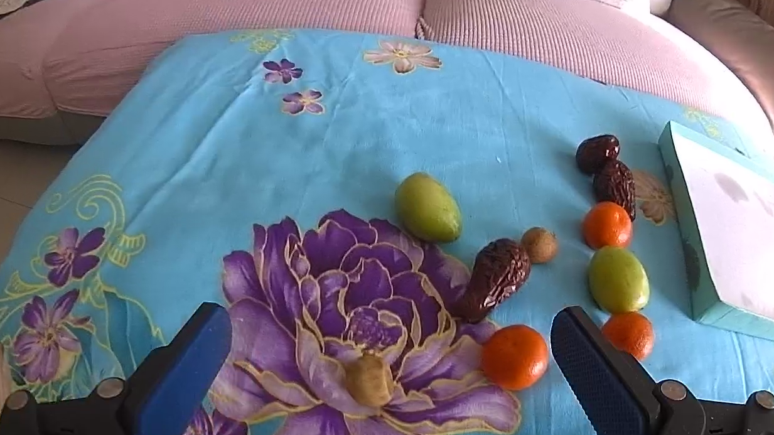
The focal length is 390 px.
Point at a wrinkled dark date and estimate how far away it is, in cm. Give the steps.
Position in the image: (501, 267)
Edge pixels: (455, 313), (522, 246)
Size in pixels = sqrt((522 - 455)^2 + (313 - 246)^2) = 95 px
Actual size: about 5.5 cm
Depth = focal length * actual size / size in pixels = 390 * 5.5 / 95 = 22.6 cm
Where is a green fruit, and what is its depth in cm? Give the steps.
Position in the image: (429, 211)
Edge pixels: (403, 180), (451, 240)
Size in pixels = sqrt((451 - 403)^2 + (240 - 180)^2) = 77 px
Actual size: about 4.9 cm
Depth = focal length * actual size / size in pixels = 390 * 4.9 / 77 = 24.8 cm
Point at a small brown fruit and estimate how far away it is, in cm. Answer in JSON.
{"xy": [369, 383], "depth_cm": 16.9}
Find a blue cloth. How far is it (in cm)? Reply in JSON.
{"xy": [240, 179], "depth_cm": 27.0}
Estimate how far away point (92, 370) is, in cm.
15.6
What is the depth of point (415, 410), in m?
0.17
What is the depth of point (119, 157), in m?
0.27
